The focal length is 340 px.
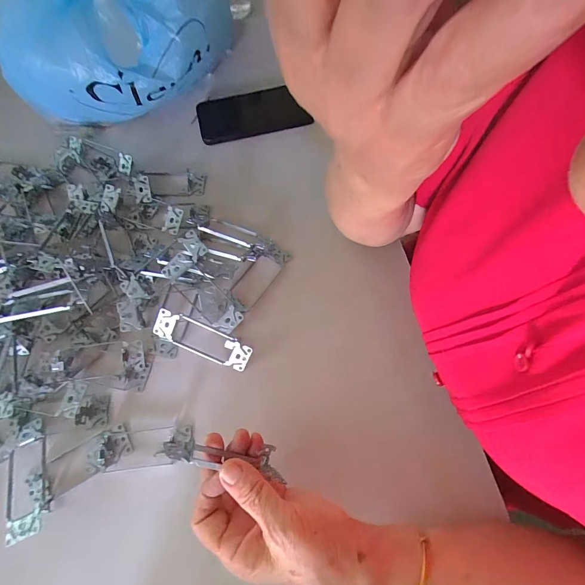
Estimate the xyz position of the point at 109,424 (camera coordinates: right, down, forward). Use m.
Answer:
(-0.195, 0.141, 0.363)

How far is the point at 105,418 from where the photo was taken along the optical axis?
36.4cm

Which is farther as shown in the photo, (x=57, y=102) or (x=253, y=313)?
(x=57, y=102)

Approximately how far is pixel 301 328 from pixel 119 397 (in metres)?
0.216

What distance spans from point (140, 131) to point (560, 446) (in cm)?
57.6

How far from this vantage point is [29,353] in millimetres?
390

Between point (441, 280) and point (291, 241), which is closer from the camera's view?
point (441, 280)

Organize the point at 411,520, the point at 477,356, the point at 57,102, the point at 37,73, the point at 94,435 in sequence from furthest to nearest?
the point at 57,102
the point at 37,73
the point at 94,435
the point at 411,520
the point at 477,356

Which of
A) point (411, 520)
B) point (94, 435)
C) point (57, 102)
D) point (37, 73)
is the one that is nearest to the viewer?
point (411, 520)

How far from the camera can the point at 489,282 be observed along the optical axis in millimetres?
239

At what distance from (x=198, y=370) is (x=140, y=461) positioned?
4.16 inches

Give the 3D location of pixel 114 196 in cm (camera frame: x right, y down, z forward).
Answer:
(-22.8, -12.4, 43.7)

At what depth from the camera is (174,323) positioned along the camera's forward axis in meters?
0.367

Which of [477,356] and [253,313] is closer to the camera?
[477,356]

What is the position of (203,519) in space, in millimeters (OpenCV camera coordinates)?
(-70, 178, 266)

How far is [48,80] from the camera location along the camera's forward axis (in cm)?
41.9

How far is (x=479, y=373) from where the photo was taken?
0.845 ft

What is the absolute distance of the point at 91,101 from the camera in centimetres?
44.1

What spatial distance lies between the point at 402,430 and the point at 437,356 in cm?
10.6

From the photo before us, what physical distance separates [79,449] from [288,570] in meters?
0.249

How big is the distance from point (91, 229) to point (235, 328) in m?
0.233

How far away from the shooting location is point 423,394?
0.357m

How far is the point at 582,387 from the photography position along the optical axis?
0.197 m
